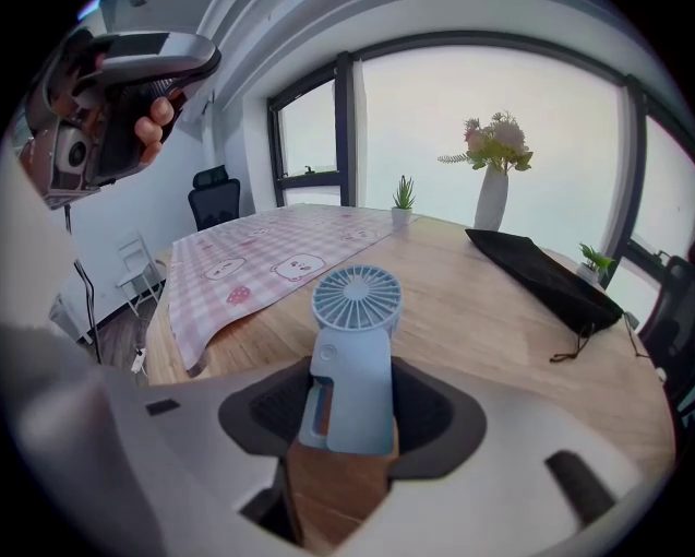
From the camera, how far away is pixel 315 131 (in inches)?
41.45

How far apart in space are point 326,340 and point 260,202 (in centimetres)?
183.2

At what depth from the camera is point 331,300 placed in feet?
0.378

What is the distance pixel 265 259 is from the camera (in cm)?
29.9

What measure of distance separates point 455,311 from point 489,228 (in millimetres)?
345

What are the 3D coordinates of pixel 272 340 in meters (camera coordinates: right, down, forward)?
(-0.073, 0.059, 0.146)

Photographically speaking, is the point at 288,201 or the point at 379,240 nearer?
the point at 379,240

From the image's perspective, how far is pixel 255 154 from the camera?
49.38 inches

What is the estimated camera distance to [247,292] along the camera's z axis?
0.211 metres

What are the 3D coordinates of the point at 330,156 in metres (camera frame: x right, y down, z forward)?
(-0.139, -0.941, 1.105)

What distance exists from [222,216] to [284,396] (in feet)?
5.759

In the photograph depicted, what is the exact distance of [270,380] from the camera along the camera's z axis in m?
0.064

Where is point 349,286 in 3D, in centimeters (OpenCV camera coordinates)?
(0.2, 0.6, 12.2)

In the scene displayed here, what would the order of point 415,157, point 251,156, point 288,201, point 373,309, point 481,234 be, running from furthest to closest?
1. point 288,201
2. point 251,156
3. point 415,157
4. point 481,234
5. point 373,309

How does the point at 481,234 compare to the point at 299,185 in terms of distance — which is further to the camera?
the point at 299,185

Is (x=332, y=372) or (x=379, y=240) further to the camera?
(x=379, y=240)

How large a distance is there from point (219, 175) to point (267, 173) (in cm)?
47.1

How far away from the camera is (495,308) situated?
0.163 metres

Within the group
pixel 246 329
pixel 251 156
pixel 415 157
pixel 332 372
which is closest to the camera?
pixel 332 372

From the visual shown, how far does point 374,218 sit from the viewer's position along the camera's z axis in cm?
52.8

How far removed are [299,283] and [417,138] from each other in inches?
41.66

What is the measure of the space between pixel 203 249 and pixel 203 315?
1.107ft

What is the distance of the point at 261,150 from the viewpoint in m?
1.273
